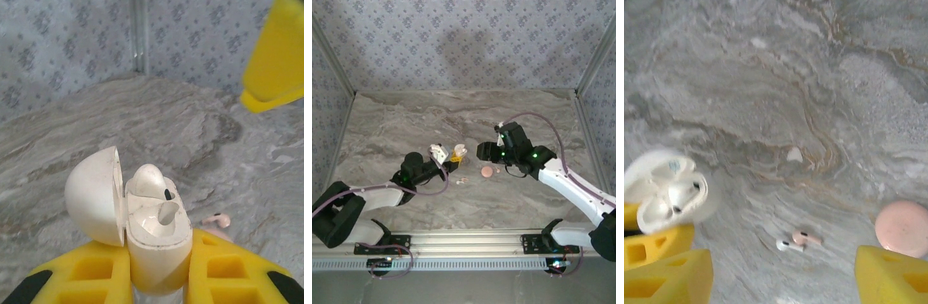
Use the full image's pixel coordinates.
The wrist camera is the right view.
remaining gripper advance to the pale pink earbud at <805, 237>: 14.5 cm
TCP to the loose white stemmed earbud at <785, 246> along tool axis: 14.9 cm
end effector approach offset of the round pink disc at <906, 228>: 10.5 cm
side shift to align with the loose white stemmed earbud at <785, 246>: 0.5 cm to the right
